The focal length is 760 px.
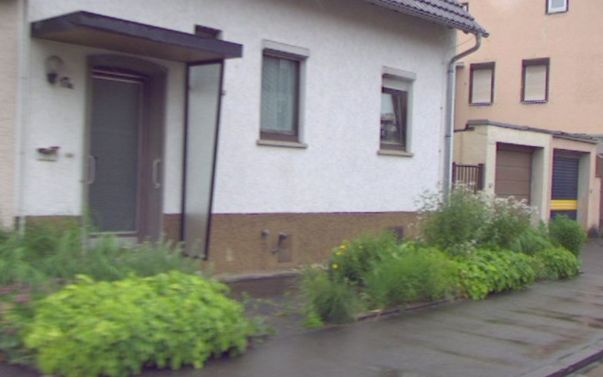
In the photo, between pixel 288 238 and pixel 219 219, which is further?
pixel 288 238

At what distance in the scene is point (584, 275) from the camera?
12.4 meters

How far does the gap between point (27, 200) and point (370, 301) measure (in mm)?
3858

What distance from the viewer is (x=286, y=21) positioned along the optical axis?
11183mm

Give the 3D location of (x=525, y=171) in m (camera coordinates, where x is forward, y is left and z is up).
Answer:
(18.02, -4.99, 0.37)

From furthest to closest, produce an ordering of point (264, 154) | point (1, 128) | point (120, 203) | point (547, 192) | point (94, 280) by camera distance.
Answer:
1. point (547, 192)
2. point (264, 154)
3. point (120, 203)
4. point (1, 128)
5. point (94, 280)

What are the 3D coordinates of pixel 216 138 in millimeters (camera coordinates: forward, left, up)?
(10160, 1161, 644)

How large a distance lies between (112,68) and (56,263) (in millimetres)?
3398

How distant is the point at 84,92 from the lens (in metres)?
8.54

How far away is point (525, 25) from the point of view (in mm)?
27454

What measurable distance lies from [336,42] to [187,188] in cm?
377

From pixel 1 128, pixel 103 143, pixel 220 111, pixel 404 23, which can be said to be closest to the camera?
pixel 1 128

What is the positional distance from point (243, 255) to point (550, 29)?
18578mm

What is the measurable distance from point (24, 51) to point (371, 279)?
4.41 meters

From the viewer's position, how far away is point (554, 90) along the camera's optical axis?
84.6ft

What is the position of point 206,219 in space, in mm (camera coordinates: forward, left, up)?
(9570, 1216, -377)

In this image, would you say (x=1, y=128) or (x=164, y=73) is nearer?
(x=1, y=128)

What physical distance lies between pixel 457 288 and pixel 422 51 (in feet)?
18.5

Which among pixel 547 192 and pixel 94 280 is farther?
pixel 547 192

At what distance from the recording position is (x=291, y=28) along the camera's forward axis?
11.2 m

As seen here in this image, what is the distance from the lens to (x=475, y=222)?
35.6ft

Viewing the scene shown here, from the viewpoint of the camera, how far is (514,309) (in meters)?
8.79

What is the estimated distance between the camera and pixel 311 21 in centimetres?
1161
